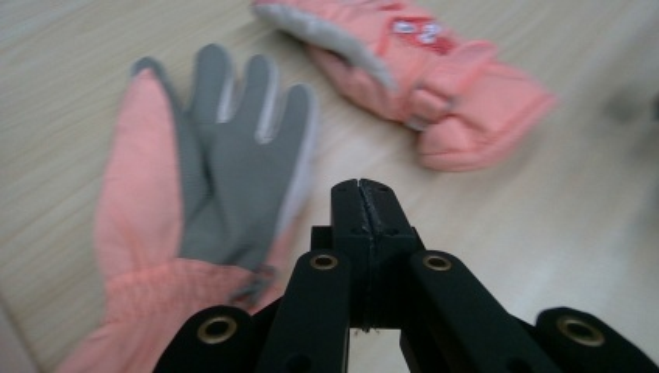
Which one is closer to the lens, the grey-palmed glove at (226,173) or the point at (432,143), in this image?
the grey-palmed glove at (226,173)
Quick check: how far is the point at (432,143) from the grey-palmed glove at (226,173)?
0.120 metres
Which is the closer of the two, the point at (129,174) or the point at (39,38)?
the point at (129,174)
distance from the point at (39,38) to the point at (421,202)?
0.300 metres
In this picture, how far from the camera is the point at (569,241)?
0.212 metres
Where along the depth axis is the point at (421,202), counting from the camera?
0.216 metres
